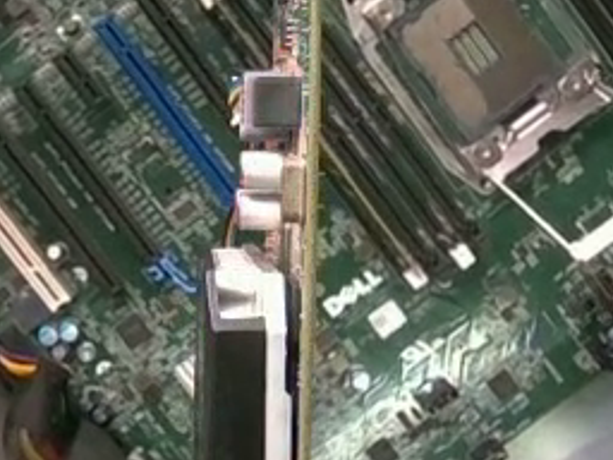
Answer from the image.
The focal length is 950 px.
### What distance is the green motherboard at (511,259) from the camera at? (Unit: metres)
0.409 metres.

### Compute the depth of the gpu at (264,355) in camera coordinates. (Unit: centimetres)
13.1 centimetres.

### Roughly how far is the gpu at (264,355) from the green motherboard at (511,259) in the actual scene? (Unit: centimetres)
29.2 centimetres.

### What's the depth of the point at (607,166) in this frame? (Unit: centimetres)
41.2 centimetres.

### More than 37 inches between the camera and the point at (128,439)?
No.

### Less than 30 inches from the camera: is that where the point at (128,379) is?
Yes.

